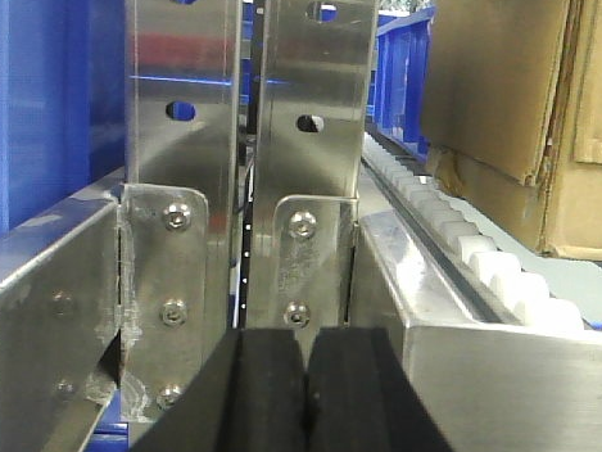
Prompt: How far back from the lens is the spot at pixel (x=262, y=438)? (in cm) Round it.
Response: 8 cm.

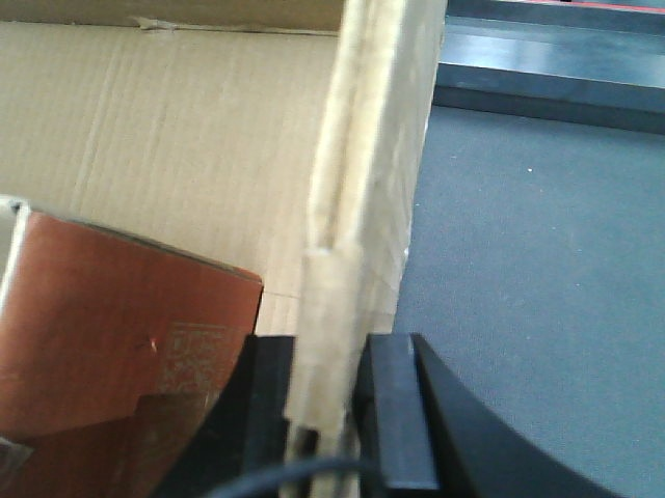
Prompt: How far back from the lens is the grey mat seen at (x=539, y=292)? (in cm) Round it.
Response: 58 cm.

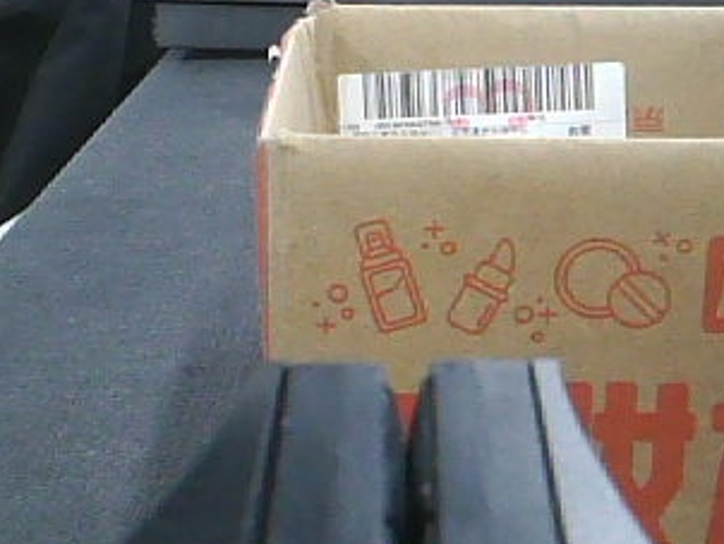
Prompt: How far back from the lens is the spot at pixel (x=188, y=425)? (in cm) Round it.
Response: 45 cm.

